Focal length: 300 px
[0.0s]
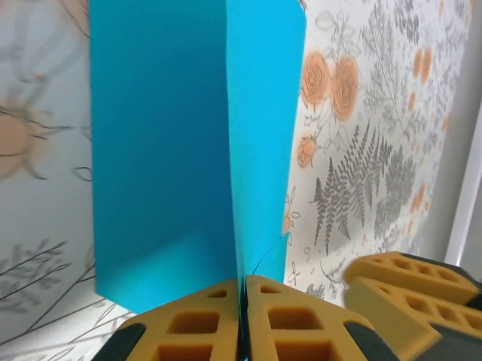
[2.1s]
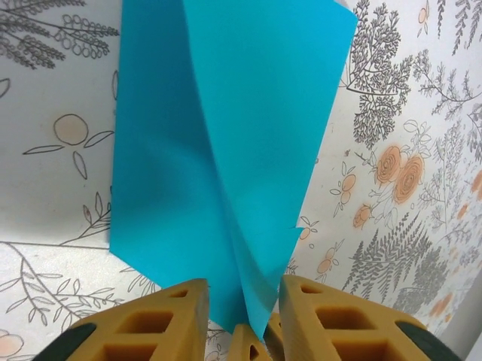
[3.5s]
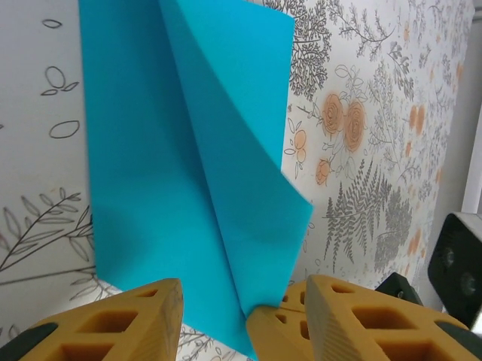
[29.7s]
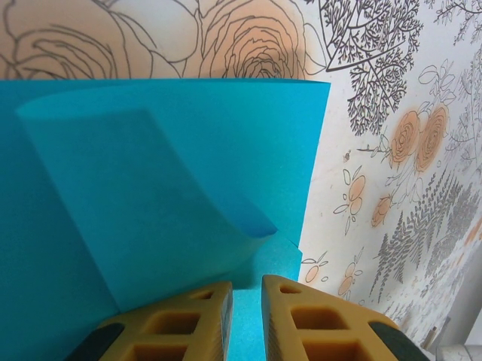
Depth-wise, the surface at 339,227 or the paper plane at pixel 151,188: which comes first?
paper plane at pixel 151,188
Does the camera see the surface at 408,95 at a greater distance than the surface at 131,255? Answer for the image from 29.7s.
yes
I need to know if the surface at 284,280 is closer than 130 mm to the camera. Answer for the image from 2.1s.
yes
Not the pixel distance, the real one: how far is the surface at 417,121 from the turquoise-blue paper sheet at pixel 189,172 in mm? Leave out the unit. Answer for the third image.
363
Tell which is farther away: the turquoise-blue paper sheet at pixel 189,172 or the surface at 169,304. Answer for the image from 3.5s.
turquoise-blue paper sheet at pixel 189,172
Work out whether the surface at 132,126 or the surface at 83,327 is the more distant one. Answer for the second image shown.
surface at 132,126
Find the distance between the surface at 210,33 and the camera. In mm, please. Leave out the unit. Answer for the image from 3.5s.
113
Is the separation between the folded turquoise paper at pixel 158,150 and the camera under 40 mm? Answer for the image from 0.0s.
no
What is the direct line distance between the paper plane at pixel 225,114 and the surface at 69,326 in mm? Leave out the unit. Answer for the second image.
98
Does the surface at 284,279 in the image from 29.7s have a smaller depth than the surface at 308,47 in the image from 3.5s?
yes
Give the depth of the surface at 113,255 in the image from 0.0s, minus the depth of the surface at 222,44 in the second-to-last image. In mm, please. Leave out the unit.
-29
